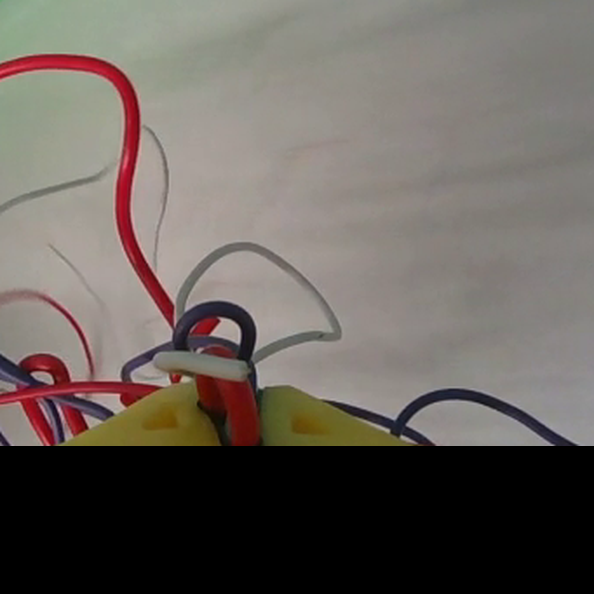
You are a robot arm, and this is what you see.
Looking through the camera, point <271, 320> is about 21.9 cm away.
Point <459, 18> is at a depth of 18.2 cm.
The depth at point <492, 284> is 18.3 cm.
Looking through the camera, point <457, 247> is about 18.7 cm away.
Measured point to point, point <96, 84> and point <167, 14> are 4.2 cm apart.
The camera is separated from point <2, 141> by 28.2 cm.
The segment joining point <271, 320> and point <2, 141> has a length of 14.9 cm.
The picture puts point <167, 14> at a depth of 23.2 cm.
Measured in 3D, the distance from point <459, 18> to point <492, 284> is 7.0 cm.
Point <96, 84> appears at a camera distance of 25.1 cm.
